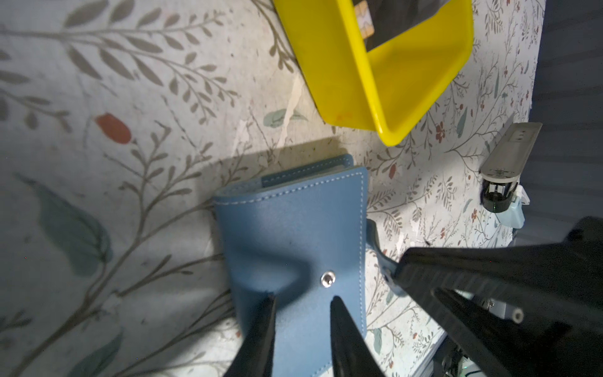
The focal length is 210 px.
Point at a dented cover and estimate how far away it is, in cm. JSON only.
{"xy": [294, 228], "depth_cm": 8.7}
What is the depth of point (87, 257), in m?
0.067
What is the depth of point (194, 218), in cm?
8.4
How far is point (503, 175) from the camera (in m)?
0.262
